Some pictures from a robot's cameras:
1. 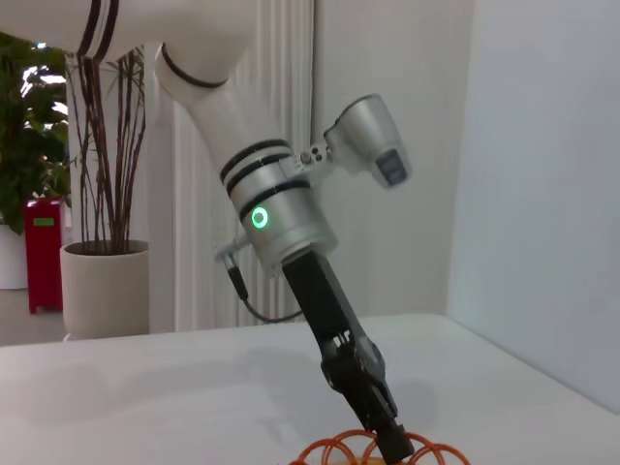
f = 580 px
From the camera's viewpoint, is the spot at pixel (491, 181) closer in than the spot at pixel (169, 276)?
Yes.
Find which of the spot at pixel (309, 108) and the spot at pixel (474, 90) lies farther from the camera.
The spot at pixel (309, 108).
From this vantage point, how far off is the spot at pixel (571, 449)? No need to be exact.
49 centimetres.
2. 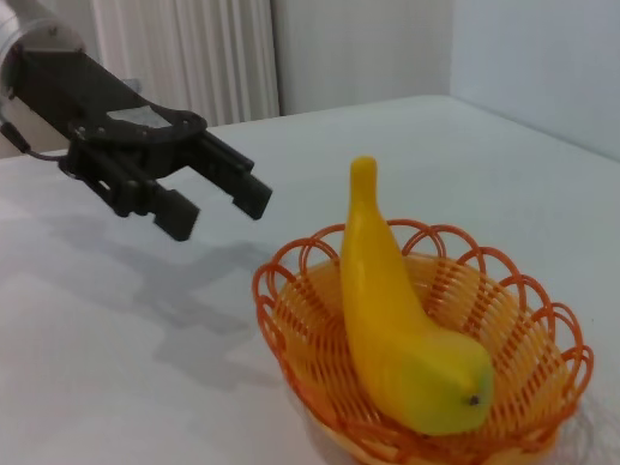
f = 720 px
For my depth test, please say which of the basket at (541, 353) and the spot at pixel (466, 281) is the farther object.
The spot at pixel (466, 281).
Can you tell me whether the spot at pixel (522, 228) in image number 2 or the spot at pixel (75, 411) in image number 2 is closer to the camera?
The spot at pixel (75, 411) in image number 2.
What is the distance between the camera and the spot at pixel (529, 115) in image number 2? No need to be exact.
69 centimetres.
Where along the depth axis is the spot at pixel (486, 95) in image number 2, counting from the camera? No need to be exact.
75 centimetres.
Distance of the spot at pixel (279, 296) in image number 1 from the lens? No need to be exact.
172 centimetres.
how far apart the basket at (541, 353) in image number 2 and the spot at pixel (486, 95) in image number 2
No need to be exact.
49 centimetres.
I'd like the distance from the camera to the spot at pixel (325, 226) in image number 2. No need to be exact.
52 centimetres.
